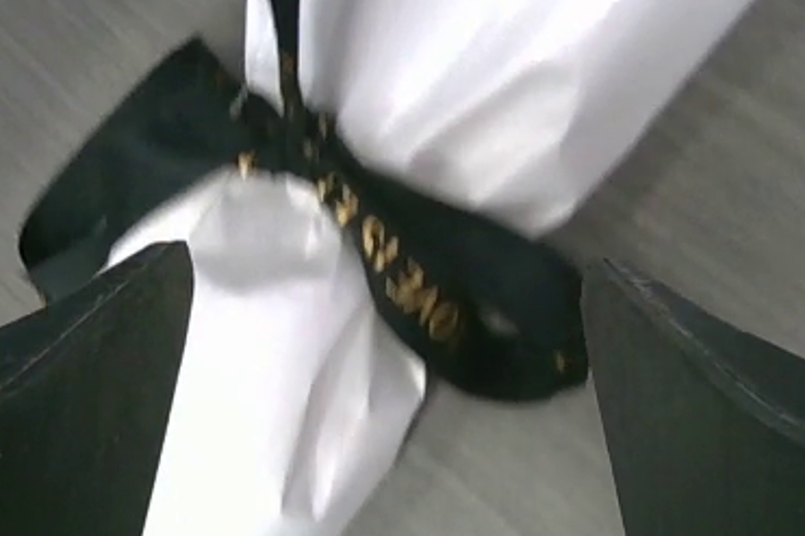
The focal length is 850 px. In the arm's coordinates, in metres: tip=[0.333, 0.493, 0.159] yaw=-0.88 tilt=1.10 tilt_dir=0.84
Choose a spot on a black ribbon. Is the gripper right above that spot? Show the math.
Black ribbon: at (478, 296)
Going straight down, the gripper lands at: (482, 306)
Gap right in the image ≈ -0.002 m
Gap up in the image ≈ 0.003 m
Image right, in the arm's axes = (cos(yaw), sin(yaw)) = (cos(-0.88), sin(-0.88)) = (0.637, -0.771)
Image up, in the arm's axes = (-sin(yaw), cos(yaw)) = (0.771, 0.637)
Move = gap right * image right + gap up * image up = -0.002 * (0.637, -0.771) + 0.003 * (0.771, 0.637) = (0.001, 0.003) m
Goal = tip + move = (0.333, 0.493) + (0.001, 0.003) = (0.334, 0.496) m
Distance to move = sqrt(0.001^2 + 0.003^2) = 0.003 m
Lined up (within 0.02 m)? 0.003 < 0.02, so yes
